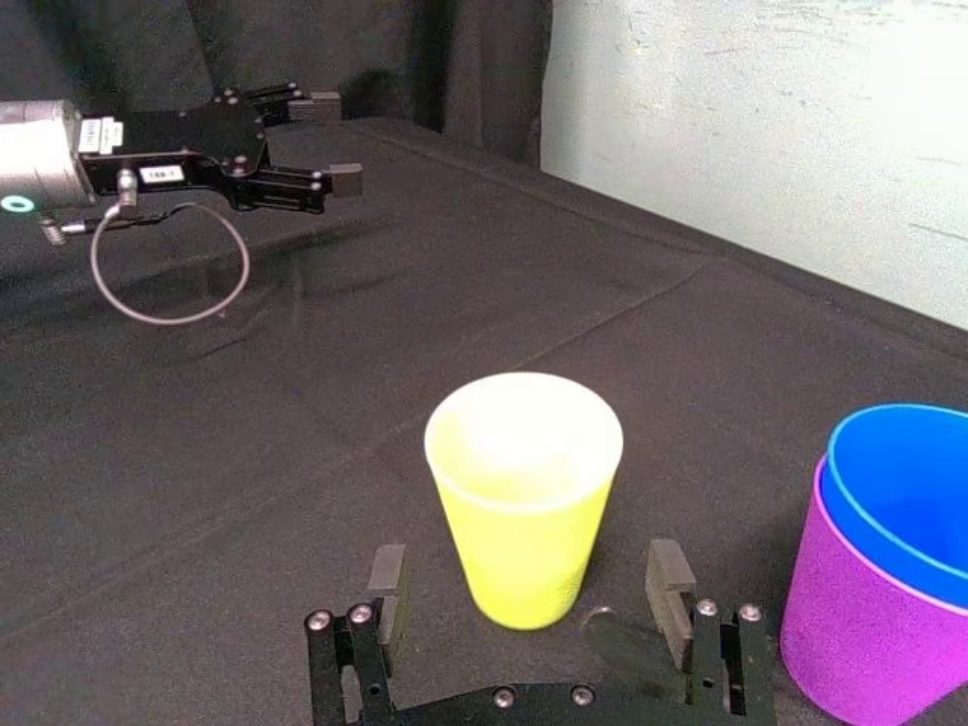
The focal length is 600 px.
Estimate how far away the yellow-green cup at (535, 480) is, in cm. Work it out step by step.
Physical span ≈ 9.0 cm
Opposite edges: (501, 373), (574, 601)
Apparent span = √((574 - 501)² + (601 - 373)²) = 239 px
Distance = focal length · physical span / apparent span = 600 · 9.0 / 239 = 22.6 cm
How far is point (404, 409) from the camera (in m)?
0.333
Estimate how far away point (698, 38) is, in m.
0.710
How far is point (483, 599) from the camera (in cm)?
22.4
